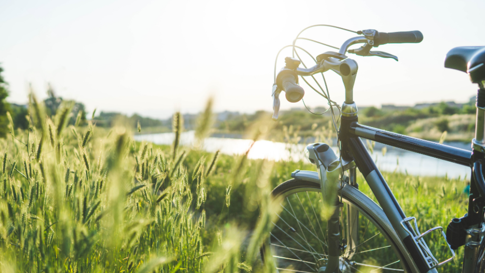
To grasp the black handlebar grip near (x=398, y=37), the gripper must open about 3.2 centimetres.
Looking at the brake lever near (x=368, y=52) and the suspension fork near (x=352, y=219), the camera sits closer to the brake lever.
The width across the brake lever near (x=368, y=52) works out to 3.0 centimetres.
The longest visible dimension of the black handlebar grip near (x=398, y=37) is 14.2 centimetres.
The maximum extent of the brake lever near (x=368, y=52) is roughly 14.2 centimetres.
